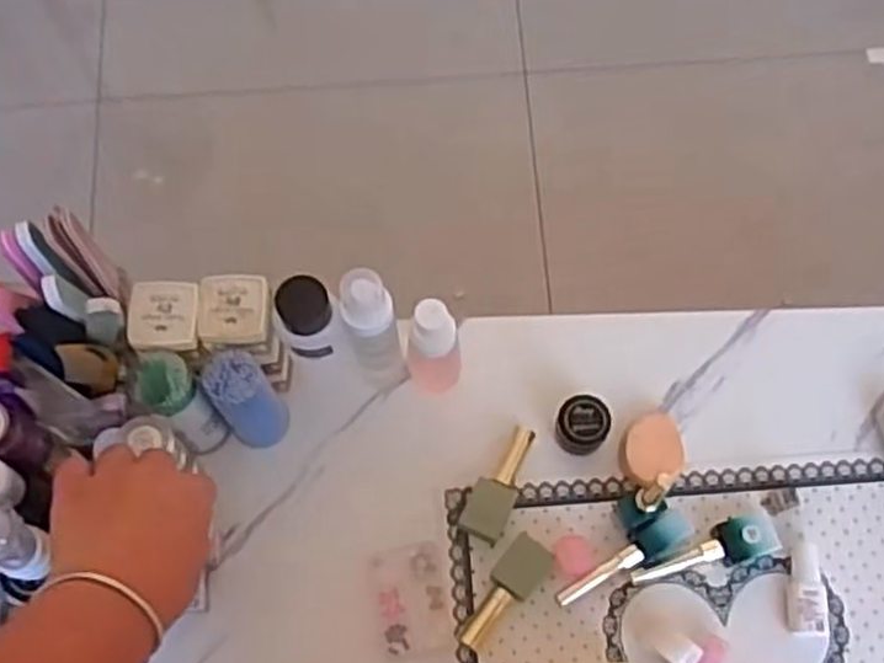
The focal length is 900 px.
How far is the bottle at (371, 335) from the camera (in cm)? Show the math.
Edges: (357, 268), (382, 387)
Actual size: about 8.6 cm
Size in the image = sqrt((382 - 357)^2 + (387 - 268)^2) = 122 px
Depth = focal length * actual size / size in the image = 900 * 8.6 / 122 = 63.4 cm
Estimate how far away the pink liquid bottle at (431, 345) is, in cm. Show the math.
Edges: (429, 298), (437, 393)
Actual size: about 6.9 cm
Size in the image = sqrt((437 - 429)^2 + (393 - 298)^2) = 95 px
Depth = focal length * actual size / size in the image = 900 * 6.9 / 95 = 65.4 cm
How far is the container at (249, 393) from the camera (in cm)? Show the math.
Edges: (213, 353), (277, 443)
Actual size: about 8.0 cm
Size in the image = sqrt((277 - 213)^2 + (443 - 353)^2) = 110 px
Depth = focal length * actual size / size in the image = 900 * 8.0 / 110 = 65.5 cm
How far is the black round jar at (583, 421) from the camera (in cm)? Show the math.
Edges: (583, 393), (583, 456)
Actual size: about 4.7 cm
Size in the image = 456 - 393 = 63 px
Depth = focal length * actual size / size in the image = 900 * 4.7 / 63 = 67.1 cm
